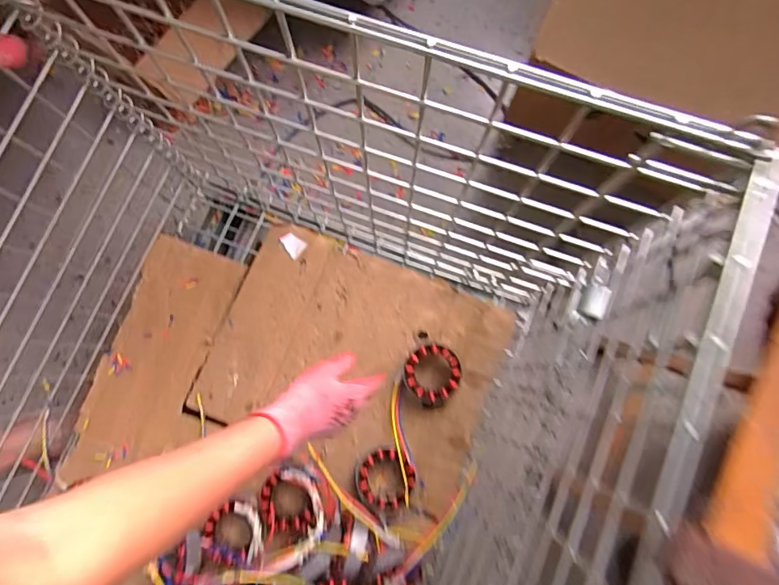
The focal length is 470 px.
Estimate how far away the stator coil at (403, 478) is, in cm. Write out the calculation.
Opposite edges: (385, 446), (385, 511)
Real size ≈ 9.7 cm
Size in pixels = 511 - 446 = 65 px
Distance from the camera = focal length × real size / size in pixels = 470 × 9.7 / 65 = 70.1 cm
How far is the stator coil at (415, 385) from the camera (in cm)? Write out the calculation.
Opposite edges: (432, 341), (432, 408)
Real size ≈ 10.2 cm
Size in pixels = 408 - 341 = 67 px
Distance from the camera = focal length × real size / size in pixels = 470 × 10.2 / 67 = 71.6 cm
